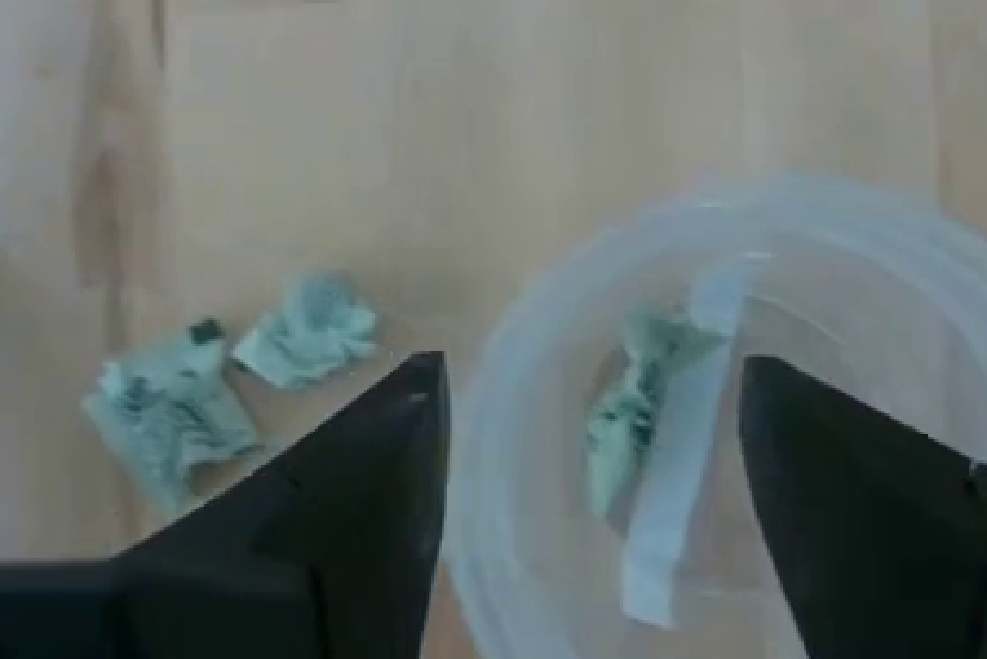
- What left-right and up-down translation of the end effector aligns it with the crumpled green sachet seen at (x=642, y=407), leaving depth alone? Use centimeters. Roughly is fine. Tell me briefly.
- Jog 2 centimeters right and 4 centimeters down.
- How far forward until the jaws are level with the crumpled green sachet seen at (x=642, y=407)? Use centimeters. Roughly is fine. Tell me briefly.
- 7 centimeters in the pointing direction.
